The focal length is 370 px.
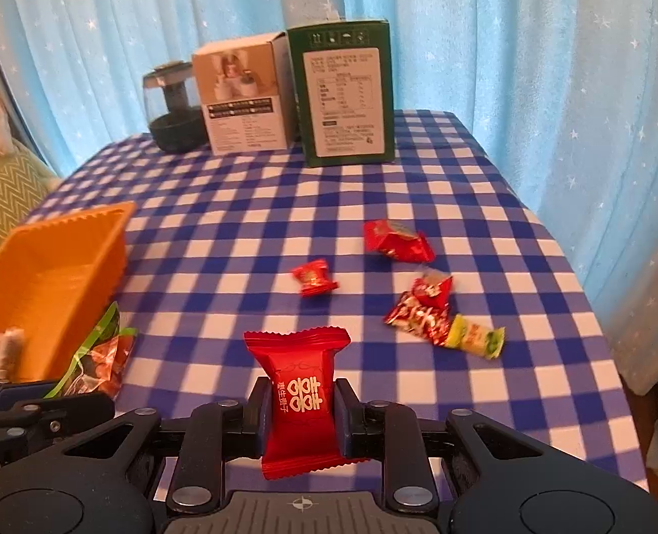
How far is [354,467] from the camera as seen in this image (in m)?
0.219

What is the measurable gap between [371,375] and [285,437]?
160mm

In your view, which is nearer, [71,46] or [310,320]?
[310,320]

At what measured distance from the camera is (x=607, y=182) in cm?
65.8

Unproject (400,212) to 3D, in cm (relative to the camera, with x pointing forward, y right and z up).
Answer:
(42.1, 8.1, 6.3)

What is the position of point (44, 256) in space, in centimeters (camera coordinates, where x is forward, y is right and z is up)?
(39.7, -37.3, 2.2)

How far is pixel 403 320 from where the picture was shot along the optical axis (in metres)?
0.300

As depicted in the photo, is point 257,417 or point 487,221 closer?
point 257,417

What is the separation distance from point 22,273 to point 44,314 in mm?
92

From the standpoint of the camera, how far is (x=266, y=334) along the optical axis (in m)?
0.148

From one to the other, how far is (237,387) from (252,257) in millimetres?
154

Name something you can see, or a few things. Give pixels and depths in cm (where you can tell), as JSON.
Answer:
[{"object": "crimped red pillow-shaped candy", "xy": [299, 392], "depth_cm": 13.0}, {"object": "blue-and-white checked tablecloth", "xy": [252, 211], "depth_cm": 45.1}, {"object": "dark glass jar", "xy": [174, 109]}]

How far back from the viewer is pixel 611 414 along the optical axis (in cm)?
21.6

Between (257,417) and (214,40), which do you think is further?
(214,40)

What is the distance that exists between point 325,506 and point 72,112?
58.00 inches

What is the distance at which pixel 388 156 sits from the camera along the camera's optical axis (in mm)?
511

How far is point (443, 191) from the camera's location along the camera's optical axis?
0.450 metres

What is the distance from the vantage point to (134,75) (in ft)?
2.921
